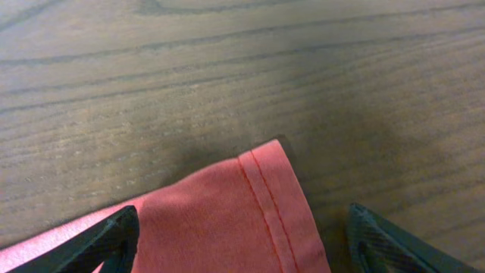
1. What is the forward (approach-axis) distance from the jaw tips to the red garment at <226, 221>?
0.009 m
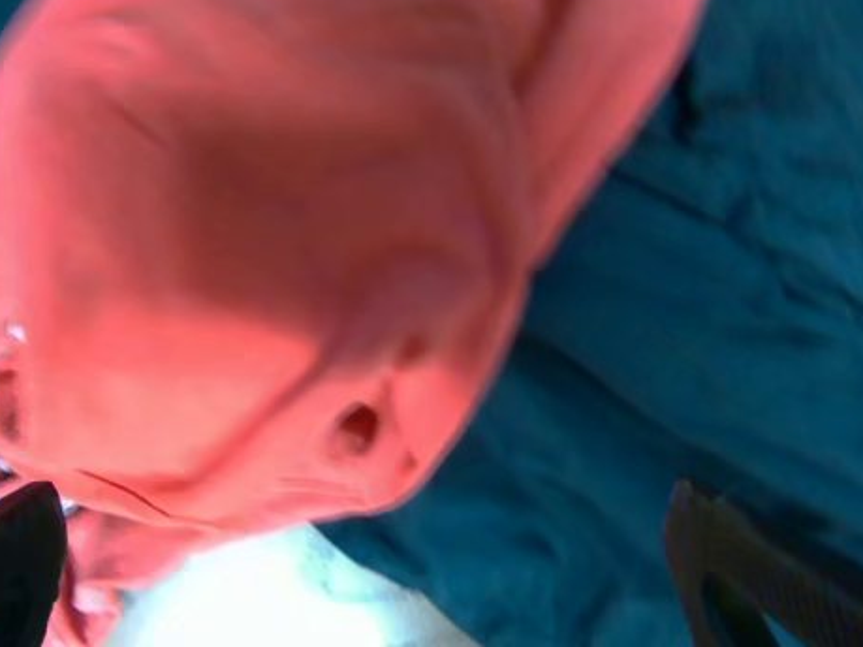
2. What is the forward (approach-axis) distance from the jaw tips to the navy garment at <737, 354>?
0.142 m
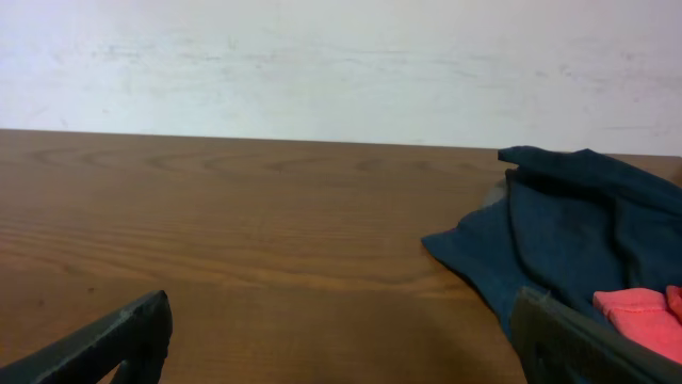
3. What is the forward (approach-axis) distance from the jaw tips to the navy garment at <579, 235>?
0.218 m
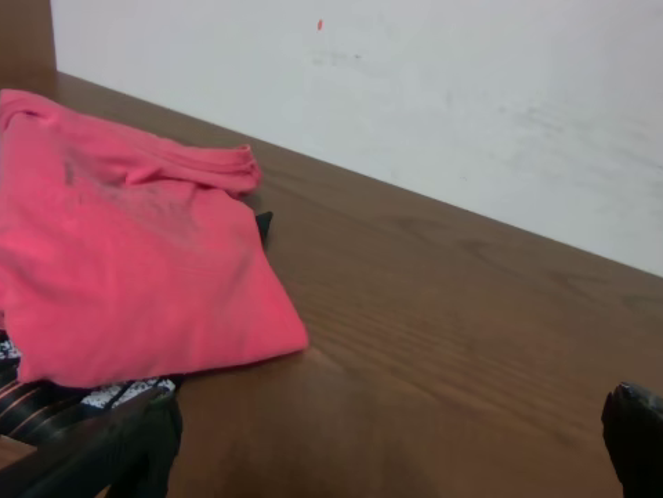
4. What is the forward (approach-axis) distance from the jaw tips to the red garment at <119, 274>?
0.142 m
